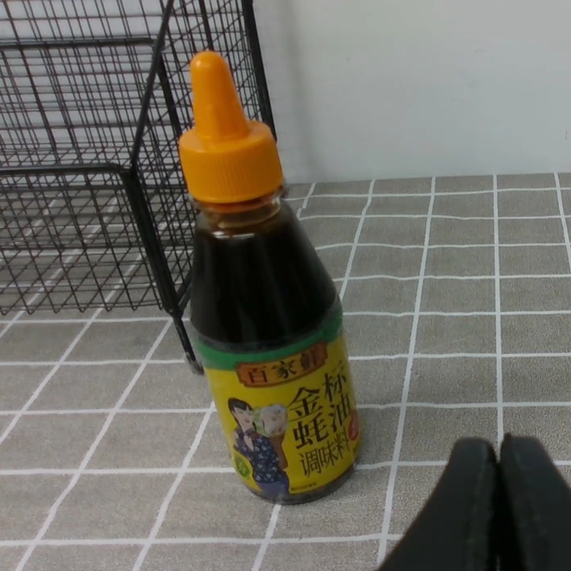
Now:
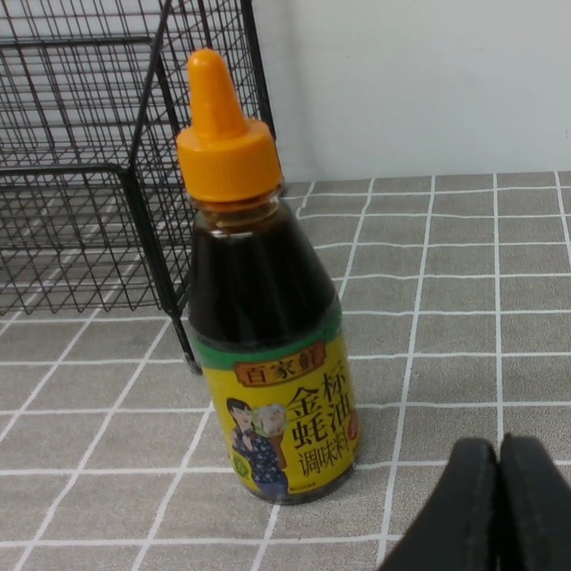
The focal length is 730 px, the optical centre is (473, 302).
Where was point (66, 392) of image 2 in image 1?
[68, 392]
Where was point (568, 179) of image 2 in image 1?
[567, 180]
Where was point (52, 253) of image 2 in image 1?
[54, 253]
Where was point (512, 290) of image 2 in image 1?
[512, 291]
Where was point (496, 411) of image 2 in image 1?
[496, 412]
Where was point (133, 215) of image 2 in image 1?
[135, 216]
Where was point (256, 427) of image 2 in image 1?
[258, 427]
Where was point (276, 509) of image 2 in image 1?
[277, 508]
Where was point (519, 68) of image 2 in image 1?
[519, 69]
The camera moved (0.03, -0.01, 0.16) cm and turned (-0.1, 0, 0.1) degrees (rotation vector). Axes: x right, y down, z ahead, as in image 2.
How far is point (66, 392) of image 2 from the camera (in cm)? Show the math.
Same point in image 1: (68, 392)
Lens distortion: small
With the camera's turn undone = (68, 392) rotated by (0.1, 0, -0.1) degrees = (68, 391)
Shift in x = 68 - 66 = 2 px, too small to triangulate
Depth by eye ≈ 38.9 cm
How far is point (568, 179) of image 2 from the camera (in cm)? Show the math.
Same point in image 1: (567, 180)
Lens distortion: small
With the camera's turn undone = (567, 180) rotated by (0.1, 0, -0.1) degrees = (567, 179)
Shift in x = 567 - 568 = -1 px, too small to triangulate
Depth by eye ≈ 58.7 cm
